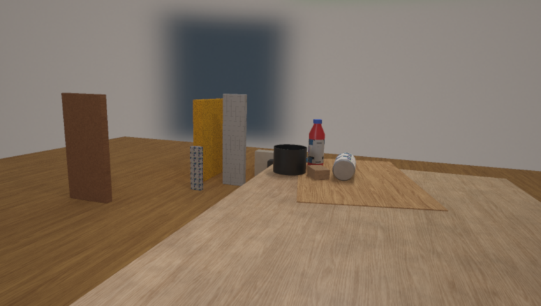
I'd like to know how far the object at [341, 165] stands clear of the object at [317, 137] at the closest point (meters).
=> 0.061
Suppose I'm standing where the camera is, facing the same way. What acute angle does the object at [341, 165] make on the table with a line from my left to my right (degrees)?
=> 75
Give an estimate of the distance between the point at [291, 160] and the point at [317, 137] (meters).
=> 0.156
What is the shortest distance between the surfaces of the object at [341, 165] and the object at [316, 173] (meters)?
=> 0.007
